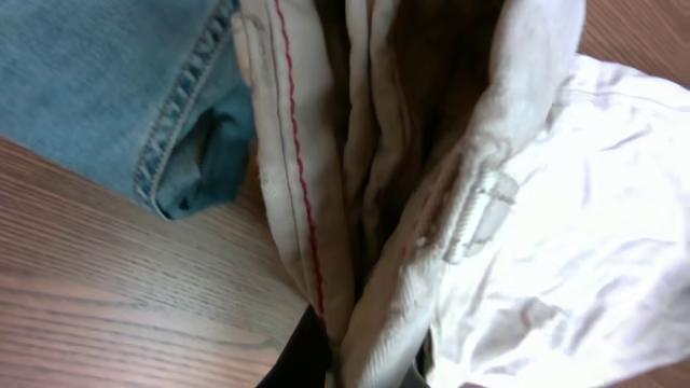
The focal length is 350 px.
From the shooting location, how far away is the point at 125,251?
0.212 metres

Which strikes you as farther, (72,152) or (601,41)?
(601,41)

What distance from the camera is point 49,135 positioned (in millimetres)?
146

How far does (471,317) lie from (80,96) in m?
0.306

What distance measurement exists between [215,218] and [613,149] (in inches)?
12.86

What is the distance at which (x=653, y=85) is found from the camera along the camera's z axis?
29.0 cm

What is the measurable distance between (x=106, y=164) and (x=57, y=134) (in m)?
0.021

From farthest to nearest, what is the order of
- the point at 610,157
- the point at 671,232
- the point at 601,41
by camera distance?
the point at 671,232, the point at 610,157, the point at 601,41

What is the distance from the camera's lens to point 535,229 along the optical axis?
0.298m

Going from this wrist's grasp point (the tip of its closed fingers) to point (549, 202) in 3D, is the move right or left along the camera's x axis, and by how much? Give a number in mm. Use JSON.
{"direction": "right", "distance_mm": 172}

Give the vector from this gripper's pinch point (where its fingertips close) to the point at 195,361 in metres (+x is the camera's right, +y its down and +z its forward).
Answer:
(-0.105, 0.083, 0.149)

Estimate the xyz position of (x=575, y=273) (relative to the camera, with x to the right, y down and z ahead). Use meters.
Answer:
(0.210, 0.072, 0.319)

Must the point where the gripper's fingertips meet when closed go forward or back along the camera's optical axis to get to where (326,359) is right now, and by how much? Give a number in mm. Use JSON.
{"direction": "back", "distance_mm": 27}

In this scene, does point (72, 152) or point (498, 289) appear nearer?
point (72, 152)

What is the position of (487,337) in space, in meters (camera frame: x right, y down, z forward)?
(0.124, 0.125, 0.304)

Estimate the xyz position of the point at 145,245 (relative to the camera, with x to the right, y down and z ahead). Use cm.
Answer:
(-12.4, 3.1, 21.4)

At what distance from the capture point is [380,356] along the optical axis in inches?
2.51

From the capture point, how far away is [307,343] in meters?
0.069

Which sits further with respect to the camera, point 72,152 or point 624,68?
point 624,68

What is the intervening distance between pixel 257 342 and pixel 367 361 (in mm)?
217

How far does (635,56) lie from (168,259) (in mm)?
389

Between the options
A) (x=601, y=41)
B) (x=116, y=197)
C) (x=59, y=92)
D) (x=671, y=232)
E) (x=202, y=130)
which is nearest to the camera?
(x=59, y=92)

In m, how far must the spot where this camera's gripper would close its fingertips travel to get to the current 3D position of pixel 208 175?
0.128

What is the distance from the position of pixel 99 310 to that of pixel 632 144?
1.404 ft

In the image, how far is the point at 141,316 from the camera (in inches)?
8.86

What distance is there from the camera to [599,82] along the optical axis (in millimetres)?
277

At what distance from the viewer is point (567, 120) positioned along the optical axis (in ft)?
0.903
